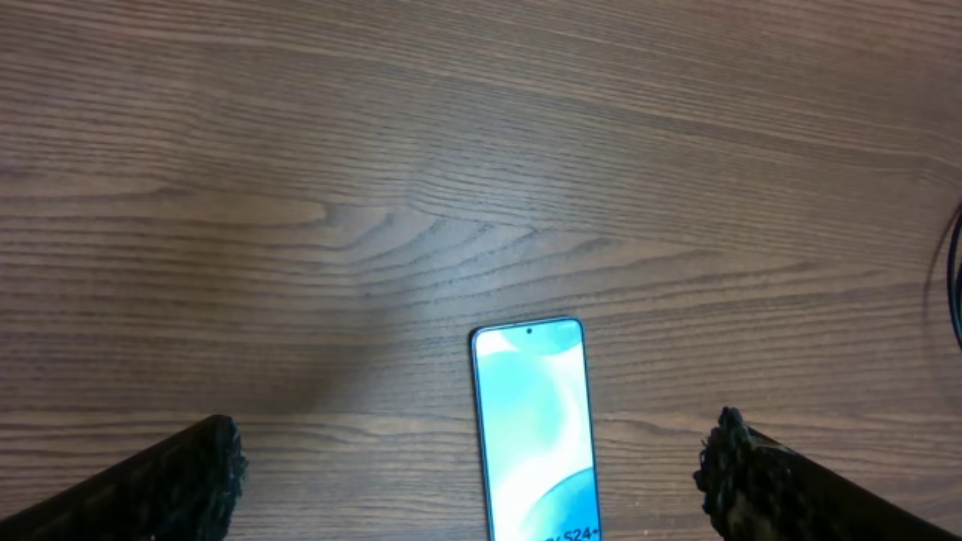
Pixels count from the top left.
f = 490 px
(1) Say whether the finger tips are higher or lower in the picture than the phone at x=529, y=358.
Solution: Lower
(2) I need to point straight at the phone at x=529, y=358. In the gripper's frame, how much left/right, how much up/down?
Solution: Right by 0.031 m / down by 0.114 m
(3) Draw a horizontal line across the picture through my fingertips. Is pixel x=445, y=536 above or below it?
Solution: Below
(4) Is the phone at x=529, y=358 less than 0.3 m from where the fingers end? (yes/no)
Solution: Yes
